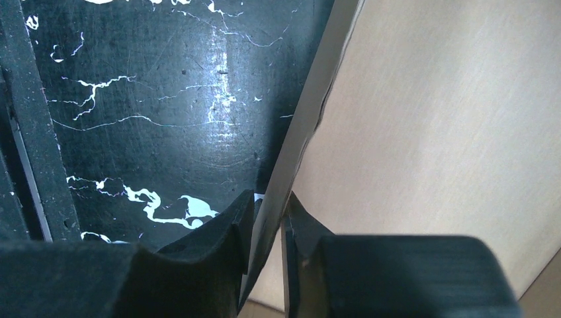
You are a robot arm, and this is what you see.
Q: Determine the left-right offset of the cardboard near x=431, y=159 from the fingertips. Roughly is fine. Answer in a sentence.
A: I need to move sideways to line up with the cardboard near x=431, y=159, and the move is 0.09 m right.
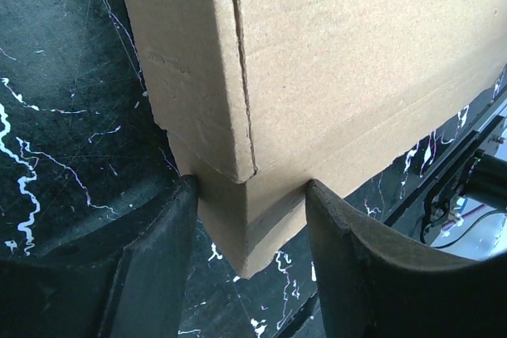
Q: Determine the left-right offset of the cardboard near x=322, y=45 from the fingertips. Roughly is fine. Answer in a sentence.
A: I need to move sideways to line up with the cardboard near x=322, y=45, and the move is 0.02 m right.
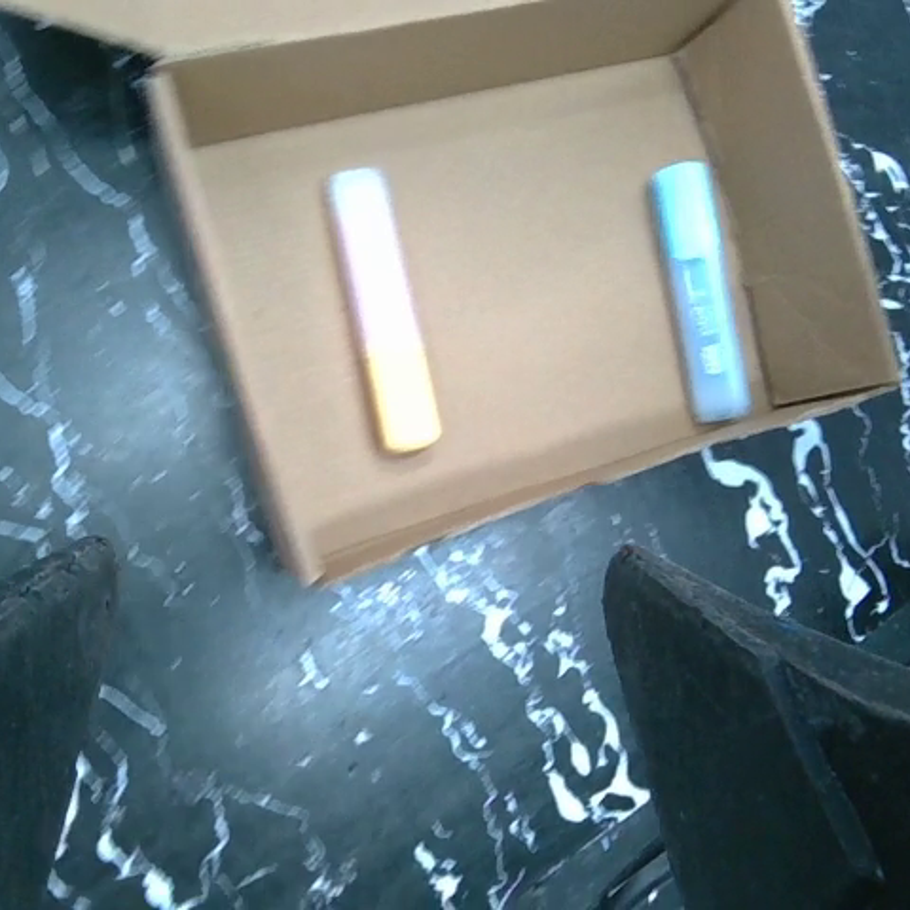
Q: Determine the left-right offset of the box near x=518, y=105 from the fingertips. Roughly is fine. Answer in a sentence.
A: I need to move sideways to line up with the box near x=518, y=105, and the move is 0.07 m right.
